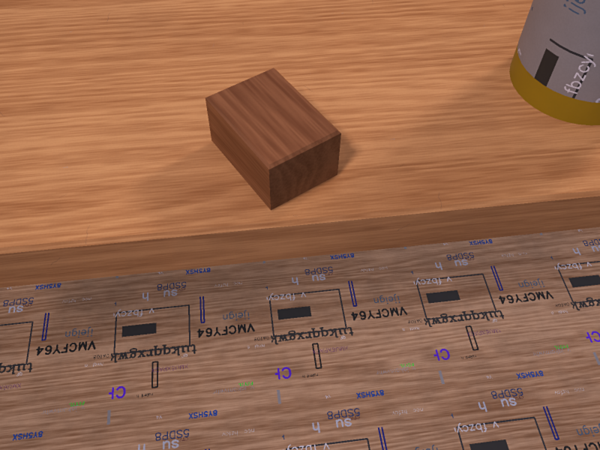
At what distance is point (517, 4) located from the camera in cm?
37.0

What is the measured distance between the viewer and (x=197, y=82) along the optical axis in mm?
325

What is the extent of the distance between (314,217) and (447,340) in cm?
99.9

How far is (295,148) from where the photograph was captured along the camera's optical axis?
0.838 feet

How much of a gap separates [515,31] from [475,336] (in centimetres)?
94.2

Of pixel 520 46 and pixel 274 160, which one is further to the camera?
pixel 520 46

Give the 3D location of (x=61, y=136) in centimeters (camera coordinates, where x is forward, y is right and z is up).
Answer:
(30.0, -11.7, 4.4)

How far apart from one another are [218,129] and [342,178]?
6.2cm

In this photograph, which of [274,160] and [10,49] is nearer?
[274,160]

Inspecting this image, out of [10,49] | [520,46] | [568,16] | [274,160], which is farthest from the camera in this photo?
[10,49]

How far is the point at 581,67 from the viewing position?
28.4 cm

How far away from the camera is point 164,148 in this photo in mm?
296

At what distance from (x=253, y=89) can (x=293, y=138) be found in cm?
3.6

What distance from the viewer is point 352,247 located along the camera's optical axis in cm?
29.1

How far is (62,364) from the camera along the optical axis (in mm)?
1163

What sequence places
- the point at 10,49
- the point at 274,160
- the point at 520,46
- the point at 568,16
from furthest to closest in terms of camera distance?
the point at 10,49, the point at 520,46, the point at 568,16, the point at 274,160

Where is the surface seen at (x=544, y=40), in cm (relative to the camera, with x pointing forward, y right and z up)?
(29.1, 11.7, 8.8)

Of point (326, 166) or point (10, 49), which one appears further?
point (10, 49)

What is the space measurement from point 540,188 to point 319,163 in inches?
4.11

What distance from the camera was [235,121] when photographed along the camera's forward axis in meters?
0.265

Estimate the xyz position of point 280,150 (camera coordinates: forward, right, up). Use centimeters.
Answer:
(25.5, -0.8, 3.1)

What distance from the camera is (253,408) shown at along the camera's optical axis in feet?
3.661

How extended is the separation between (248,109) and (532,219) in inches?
5.67
